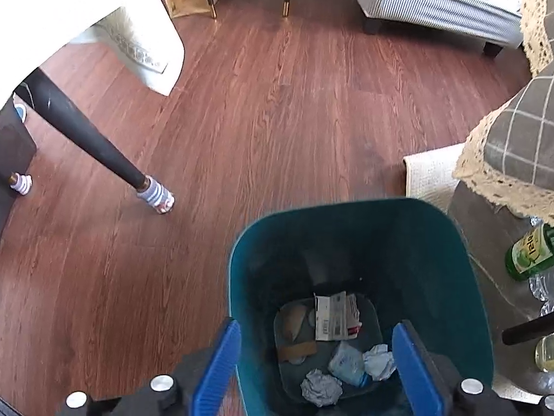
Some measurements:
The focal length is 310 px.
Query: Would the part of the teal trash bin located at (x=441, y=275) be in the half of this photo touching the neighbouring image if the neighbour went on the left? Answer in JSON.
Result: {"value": "no"}
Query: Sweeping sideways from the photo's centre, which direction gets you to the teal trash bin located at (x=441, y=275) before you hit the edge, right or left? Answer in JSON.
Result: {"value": "right"}
